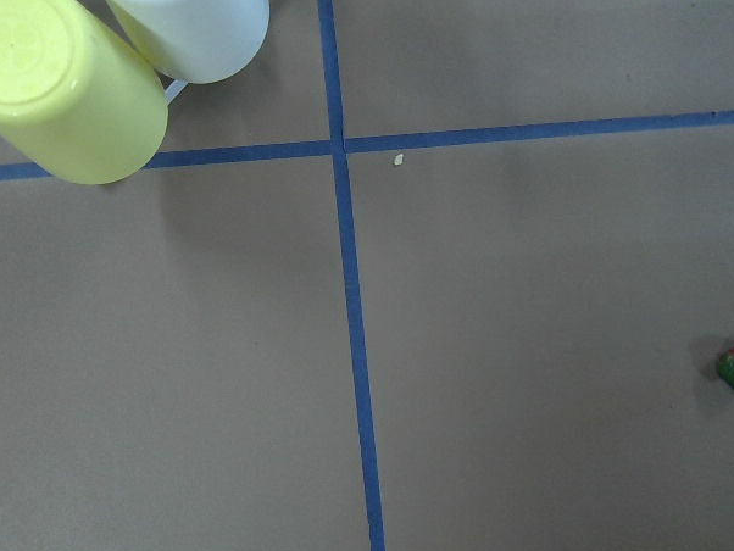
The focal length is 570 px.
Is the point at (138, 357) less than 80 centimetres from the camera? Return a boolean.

true

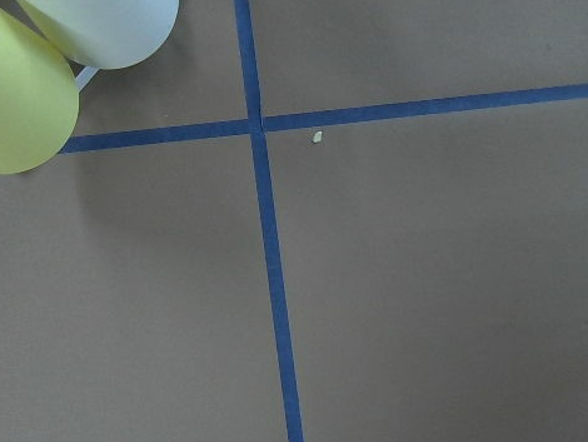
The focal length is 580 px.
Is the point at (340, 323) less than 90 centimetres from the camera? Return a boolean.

true

